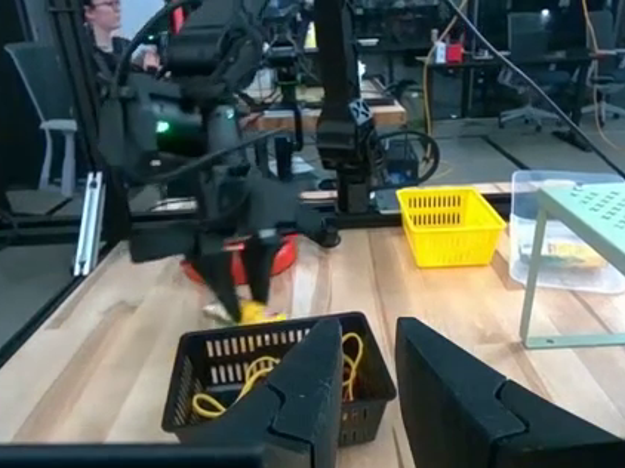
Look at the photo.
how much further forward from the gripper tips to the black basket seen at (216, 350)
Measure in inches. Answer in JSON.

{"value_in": 10.1}

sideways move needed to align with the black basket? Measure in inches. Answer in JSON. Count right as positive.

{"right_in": -4.2}

